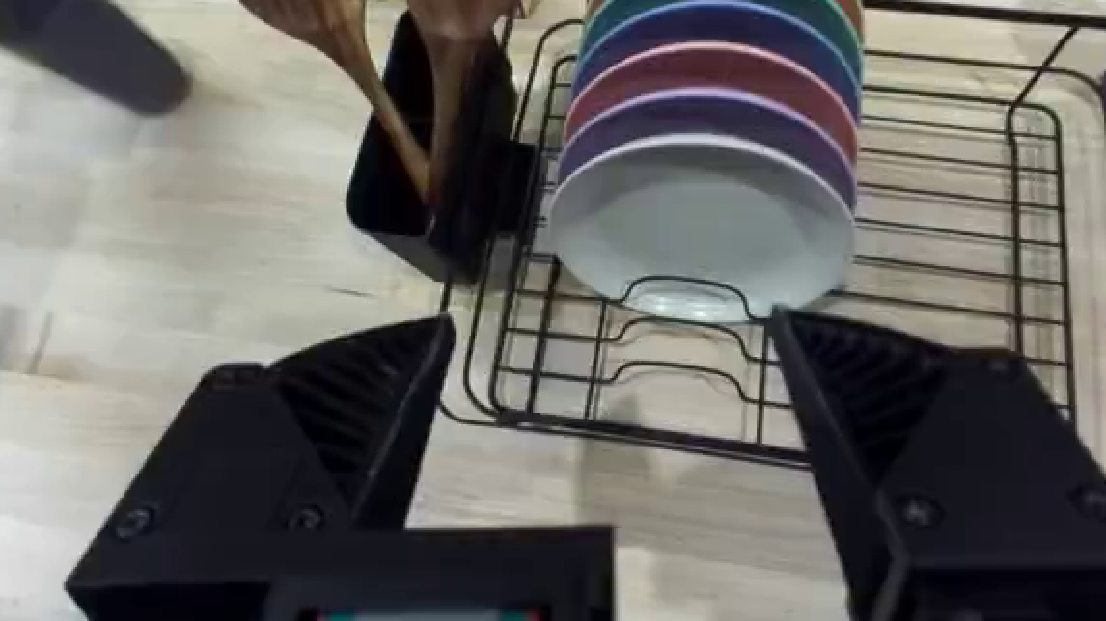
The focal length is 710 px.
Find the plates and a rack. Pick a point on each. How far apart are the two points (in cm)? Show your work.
Plates: pixel (711, 178), depth ≈ 38.7 cm
Rack: pixel (1078, 313), depth ≈ 47.8 cm
Difference in the image plane ≈ 27.5 cm
Depth difference = 47.8 − 38.7 = 9.1 cm
Straight-line distance = √(difference in the image plane² + depth difference²) = √(27.5² + 9.1²) = 29.0 cm
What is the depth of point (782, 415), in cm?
46.4
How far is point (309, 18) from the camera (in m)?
0.367
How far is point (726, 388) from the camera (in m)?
0.472
